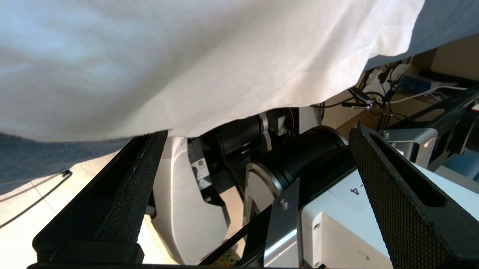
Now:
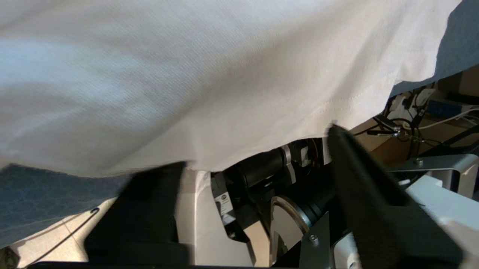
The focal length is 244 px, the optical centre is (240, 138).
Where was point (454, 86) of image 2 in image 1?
[428, 63]
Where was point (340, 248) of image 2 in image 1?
[307, 210]
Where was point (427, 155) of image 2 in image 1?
[393, 128]
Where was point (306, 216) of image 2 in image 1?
[278, 182]
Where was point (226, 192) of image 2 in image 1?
[202, 158]
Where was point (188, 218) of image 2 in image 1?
[164, 182]
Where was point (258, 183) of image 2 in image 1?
[234, 150]
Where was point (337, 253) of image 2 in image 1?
[304, 215]
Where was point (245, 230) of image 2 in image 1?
[221, 194]
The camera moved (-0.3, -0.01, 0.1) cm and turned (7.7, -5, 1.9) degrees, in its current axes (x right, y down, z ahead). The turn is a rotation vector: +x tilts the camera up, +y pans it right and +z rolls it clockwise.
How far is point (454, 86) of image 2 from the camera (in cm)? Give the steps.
Match in image 1: (428, 63)
Lens distortion: small
With the camera's turn undone = (428, 63) rotated by (-7.7, 5, -1.9) degrees = (455, 87)
Parallax in x = 455 - 454 = 1 px, too small to triangulate
Depth by eye ≈ 124.8 cm
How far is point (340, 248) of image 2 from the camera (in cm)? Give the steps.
Match in image 1: (307, 210)
Lens distortion: small
With the camera's turn undone = (307, 210) rotated by (-7.7, 5, -1.9) degrees = (338, 247)
Parallax in x = 338 - 340 = -2 px, too small to triangulate
Depth by eye ≈ 28.9 cm
